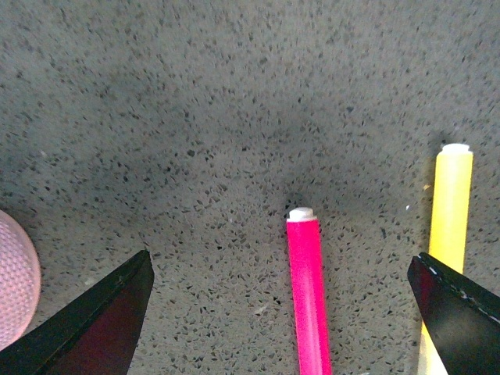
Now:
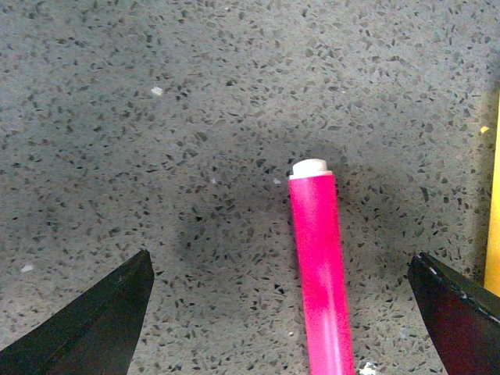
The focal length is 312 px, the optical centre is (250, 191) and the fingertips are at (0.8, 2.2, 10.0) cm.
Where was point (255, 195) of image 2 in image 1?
[261, 231]
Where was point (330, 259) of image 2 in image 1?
[314, 279]
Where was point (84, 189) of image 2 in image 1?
[135, 224]
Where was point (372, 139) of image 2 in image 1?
[346, 192]
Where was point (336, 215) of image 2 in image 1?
[319, 247]
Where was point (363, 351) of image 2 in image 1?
[337, 348]
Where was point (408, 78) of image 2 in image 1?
[373, 149]
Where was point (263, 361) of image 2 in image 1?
[264, 354]
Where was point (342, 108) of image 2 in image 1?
[325, 169]
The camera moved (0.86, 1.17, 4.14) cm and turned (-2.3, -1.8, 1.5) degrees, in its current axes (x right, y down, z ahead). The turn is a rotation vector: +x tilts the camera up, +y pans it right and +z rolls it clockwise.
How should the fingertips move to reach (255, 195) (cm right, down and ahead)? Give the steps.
In image 1: (261, 231)
Lens distortion: small
Without the rotation = (261, 231) rotated by (2.3, 1.8, -1.5) degrees = (272, 218)
Parallax in y = 218 - 195 = 23 px
Pixels from centre = 218 - 191 = 27 px
Depth = (focal length * move down - pixels from centre * move ahead) / parallax = (312 * 1.17 - 27 * 4.14) / 23 = (365.04 - 111.78) / 23 = 253.26 / 23 = 11.0 cm
Right of the camera = (x - centre x) * depth / focal length = (255 - 250) * 11.0 / 312 = 0.2 cm
Down from the camera = (y - centre y) * depth / focal length = (195 - 191) * 11.0 / 312 = 0.1 cm
Offset = (right, down, depth) - fingertips = (0.2, 0.1, 11.0) - (0.8, 2.2, 10.0) = (-0.6, -2.1, 1.0) cm
Is that point where the fingertips would close? no
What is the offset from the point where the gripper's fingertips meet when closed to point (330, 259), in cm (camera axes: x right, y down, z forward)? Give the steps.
In image 1: (314, 279)
Lens distortion: small
Without the rotation = (314, 279) rotated by (2.3, 1.8, -1.5) degrees = (326, 264)
Parallax in y = 264 - 259 = 5 px, too small to triangulate
Estimated depth: about 9.8 cm
Right of the camera = (x - centre x) * depth / focal length = (330 - 250) * 9.8 / 312 = 2.5 cm
Down from the camera = (y - centre y) * depth / focal length = (259 - 191) * 9.8 / 312 = 2.1 cm
Offset = (right, down, depth) - fingertips = (2.5, 2.1, 9.8) - (0.8, 2.2, 10.0) = (1.7, -0.1, -0.2) cm
Is that point where the fingertips would close? yes
